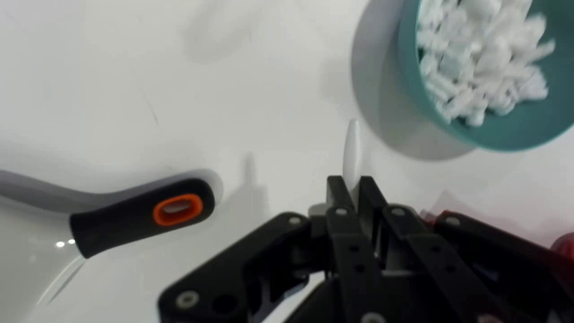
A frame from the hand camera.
(1) Work out how far the green bowl at pixel (522, 130) is from the camera's viewpoint. Spell it out.
Solution: Twenty-nine centimetres.
(2) Point (538, 198) and the white spoon at pixel (352, 146): which is further from the camera?
Solution: Point (538, 198).
(3) Can you tell how far point (3, 77) is from the camera? Spell it out.
Solution: Twenty-four centimetres.
(4) Distance of point (58, 43) from the lens? Spell it out.
Solution: Twenty-four centimetres.
(5) Say the depth of point (281, 152). Spell it out.
Solution: Twenty-nine centimetres.
